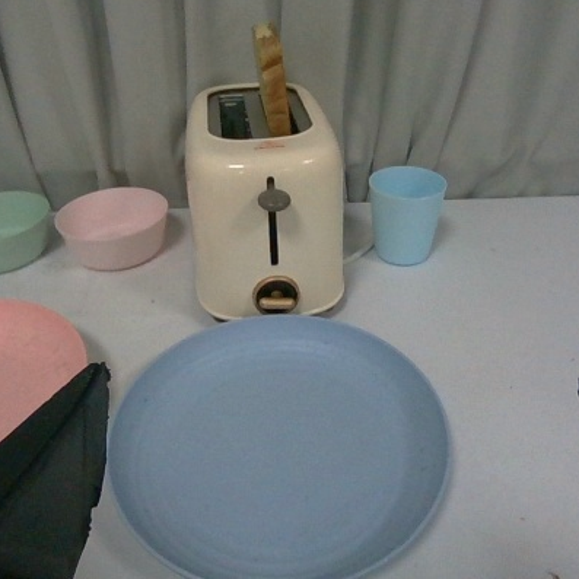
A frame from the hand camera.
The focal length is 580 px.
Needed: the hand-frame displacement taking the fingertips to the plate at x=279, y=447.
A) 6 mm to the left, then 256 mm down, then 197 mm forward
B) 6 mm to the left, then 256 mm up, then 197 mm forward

A) 6 mm to the left, then 256 mm down, then 197 mm forward

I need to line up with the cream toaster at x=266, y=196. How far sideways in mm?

15 mm to the left

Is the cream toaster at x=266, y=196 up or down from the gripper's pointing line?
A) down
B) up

A) down

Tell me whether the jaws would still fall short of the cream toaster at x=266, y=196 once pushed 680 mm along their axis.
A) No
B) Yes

A) No

